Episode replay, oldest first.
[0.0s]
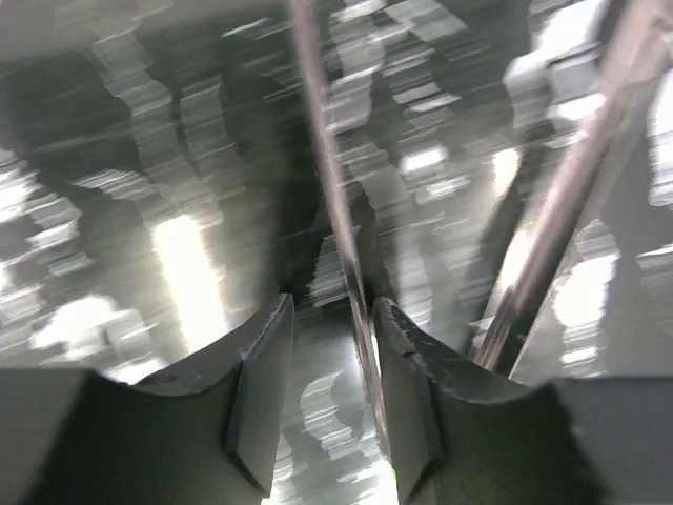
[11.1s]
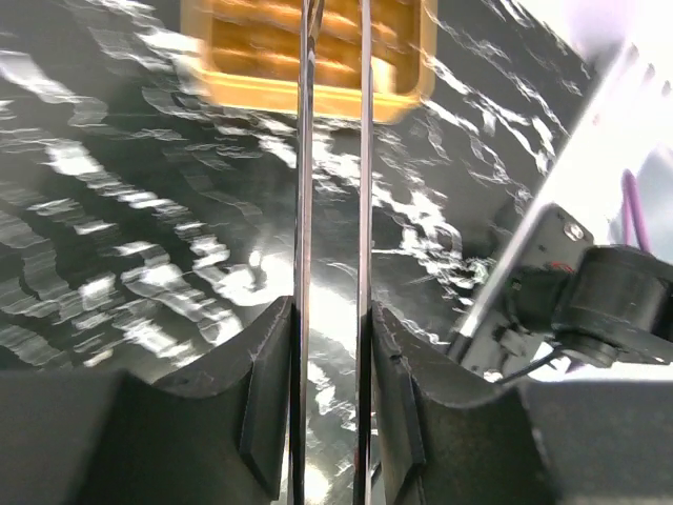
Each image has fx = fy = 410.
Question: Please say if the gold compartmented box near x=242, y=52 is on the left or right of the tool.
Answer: left

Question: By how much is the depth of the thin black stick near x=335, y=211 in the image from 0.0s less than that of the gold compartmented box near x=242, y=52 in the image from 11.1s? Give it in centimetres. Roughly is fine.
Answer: 19

